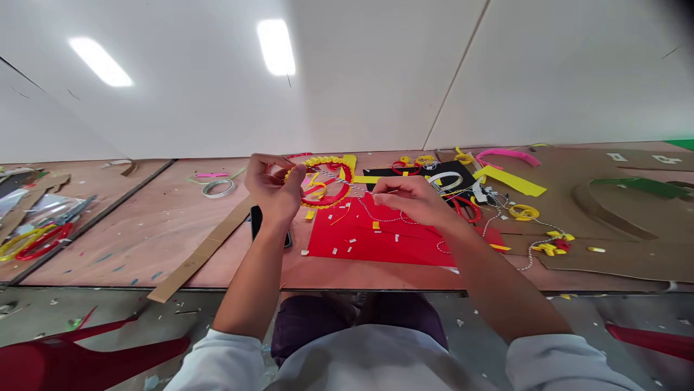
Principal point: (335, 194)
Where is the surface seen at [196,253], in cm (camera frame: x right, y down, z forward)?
(-30.4, 17.1, 37.5)

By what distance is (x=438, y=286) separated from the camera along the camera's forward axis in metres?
0.30

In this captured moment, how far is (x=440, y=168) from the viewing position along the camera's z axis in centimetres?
54.5

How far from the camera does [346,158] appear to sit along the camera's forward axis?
619 mm

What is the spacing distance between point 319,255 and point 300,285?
76 millimetres

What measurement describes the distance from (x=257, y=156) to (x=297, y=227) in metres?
0.26

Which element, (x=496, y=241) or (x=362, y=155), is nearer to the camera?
(x=496, y=241)

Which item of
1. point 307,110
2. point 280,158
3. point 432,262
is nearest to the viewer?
point 280,158

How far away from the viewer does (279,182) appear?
10.16 inches

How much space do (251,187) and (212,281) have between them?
0.29 meters

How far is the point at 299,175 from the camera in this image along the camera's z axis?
0.23 metres

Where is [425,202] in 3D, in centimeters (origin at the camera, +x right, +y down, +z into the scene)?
(11.2, 1.2, 21.4)

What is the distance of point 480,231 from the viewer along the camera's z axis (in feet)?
1.25

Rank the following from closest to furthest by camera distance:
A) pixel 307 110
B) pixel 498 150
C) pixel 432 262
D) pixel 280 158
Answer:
pixel 280 158, pixel 432 262, pixel 307 110, pixel 498 150

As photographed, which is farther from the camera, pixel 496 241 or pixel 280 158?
pixel 496 241

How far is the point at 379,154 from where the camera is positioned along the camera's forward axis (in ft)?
2.09

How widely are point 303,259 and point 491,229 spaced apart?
1.383 feet

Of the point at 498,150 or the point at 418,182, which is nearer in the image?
the point at 418,182

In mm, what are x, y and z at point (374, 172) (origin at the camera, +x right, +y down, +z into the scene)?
(129, -98, 564)

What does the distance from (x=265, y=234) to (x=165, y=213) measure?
0.45m

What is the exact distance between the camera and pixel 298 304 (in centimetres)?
58.9

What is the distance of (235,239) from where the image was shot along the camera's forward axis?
399 mm

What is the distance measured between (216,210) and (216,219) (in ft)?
0.12
